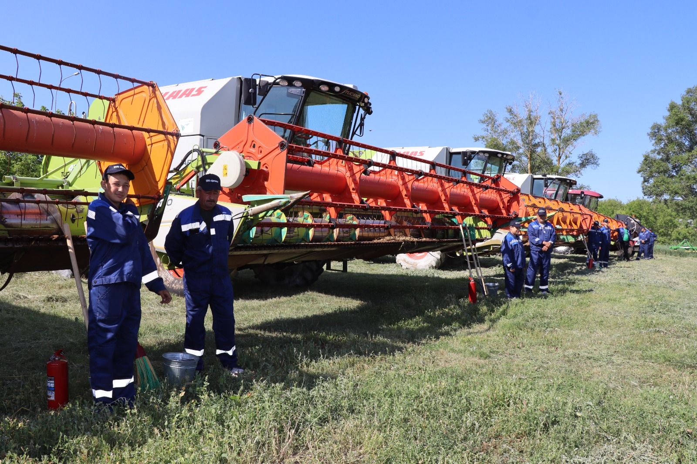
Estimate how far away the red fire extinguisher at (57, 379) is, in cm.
331.1
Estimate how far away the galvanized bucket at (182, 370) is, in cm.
380.3
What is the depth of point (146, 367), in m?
3.69
